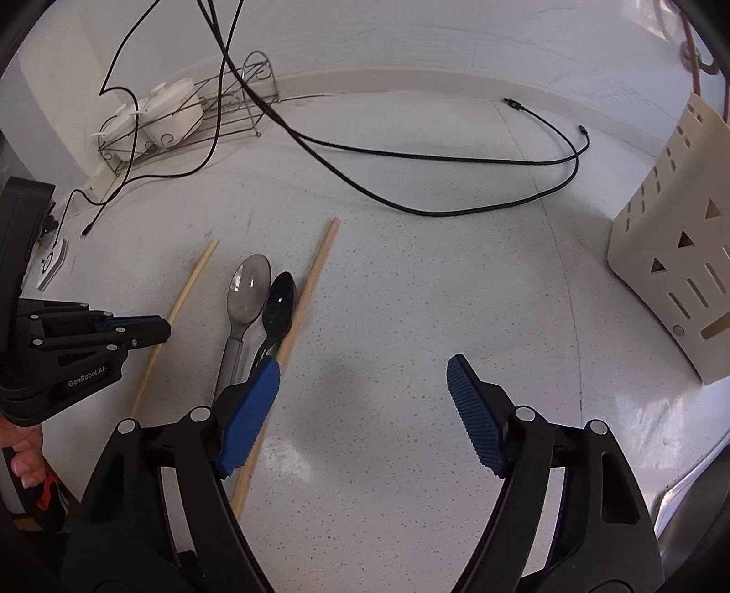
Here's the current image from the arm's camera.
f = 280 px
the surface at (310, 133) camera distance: 27 centimeters
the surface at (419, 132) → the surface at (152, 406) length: 35 centimeters
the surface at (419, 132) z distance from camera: 26 centimeters
